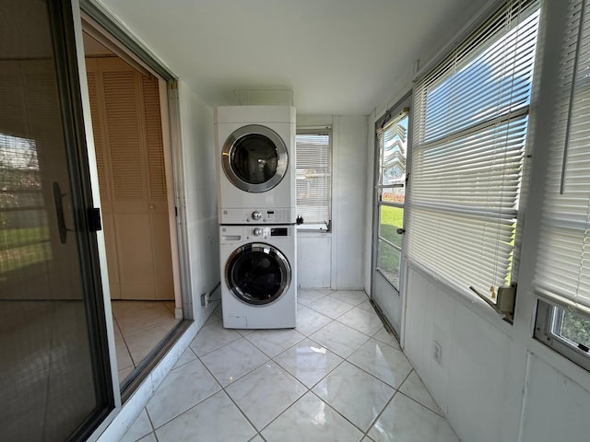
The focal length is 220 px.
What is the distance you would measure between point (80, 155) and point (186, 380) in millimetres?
1490

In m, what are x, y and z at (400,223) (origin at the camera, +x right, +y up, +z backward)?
(0.91, -0.02, -1.92)

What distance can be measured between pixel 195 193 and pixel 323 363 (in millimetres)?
1778

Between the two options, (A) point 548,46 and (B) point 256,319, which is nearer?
(A) point 548,46

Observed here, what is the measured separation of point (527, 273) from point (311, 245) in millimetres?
2112

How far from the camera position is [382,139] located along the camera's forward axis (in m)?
2.33

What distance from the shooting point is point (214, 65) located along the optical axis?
5.34ft

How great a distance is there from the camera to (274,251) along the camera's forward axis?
1963mm

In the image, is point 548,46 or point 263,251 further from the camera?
point 263,251

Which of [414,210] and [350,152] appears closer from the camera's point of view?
[414,210]

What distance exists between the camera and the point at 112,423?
43.4 inches

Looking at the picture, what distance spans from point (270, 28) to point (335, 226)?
6.63 feet

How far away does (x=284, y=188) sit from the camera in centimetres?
190

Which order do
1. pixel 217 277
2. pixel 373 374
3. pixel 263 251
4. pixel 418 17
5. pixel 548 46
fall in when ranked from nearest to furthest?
1. pixel 548 46
2. pixel 418 17
3. pixel 373 374
4. pixel 263 251
5. pixel 217 277

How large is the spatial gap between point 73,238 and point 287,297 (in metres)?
1.51

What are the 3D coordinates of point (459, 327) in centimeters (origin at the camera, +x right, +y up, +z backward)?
(86, -56, -116)

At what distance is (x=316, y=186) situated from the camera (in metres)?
2.78

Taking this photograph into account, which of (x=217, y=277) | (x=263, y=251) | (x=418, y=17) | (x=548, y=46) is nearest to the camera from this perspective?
(x=548, y=46)

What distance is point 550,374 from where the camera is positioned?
2.38 ft

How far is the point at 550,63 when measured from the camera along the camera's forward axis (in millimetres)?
736

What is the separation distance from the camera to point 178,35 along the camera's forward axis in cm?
131

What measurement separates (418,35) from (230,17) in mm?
1072

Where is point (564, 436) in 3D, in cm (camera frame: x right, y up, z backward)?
(83, -67, -68)
